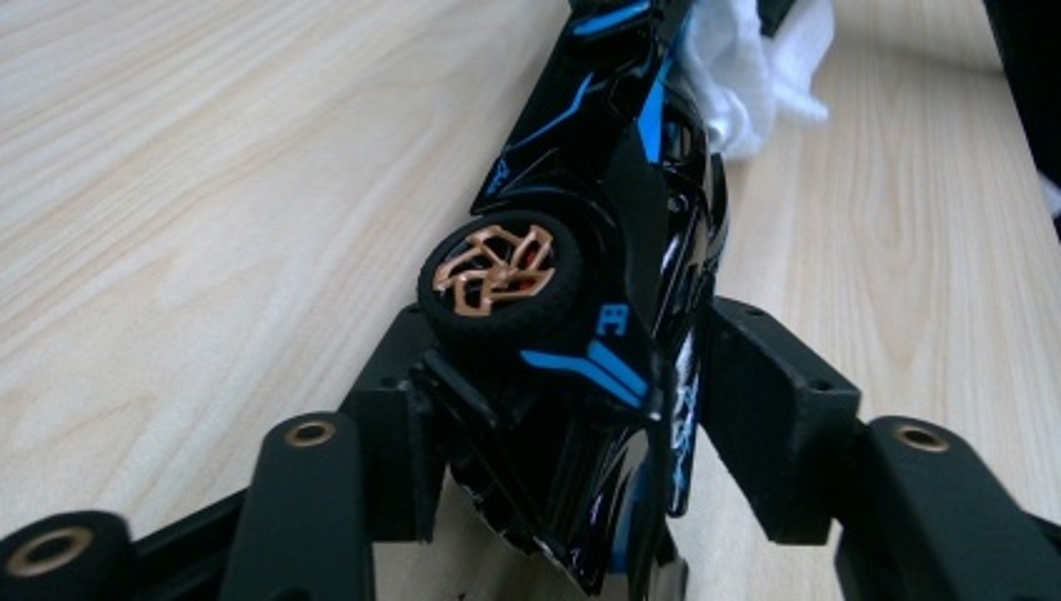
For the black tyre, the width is 2.4 cm.
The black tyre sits 8.1 cm from the camera.
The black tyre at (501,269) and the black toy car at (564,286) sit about 1.0 cm from each other.
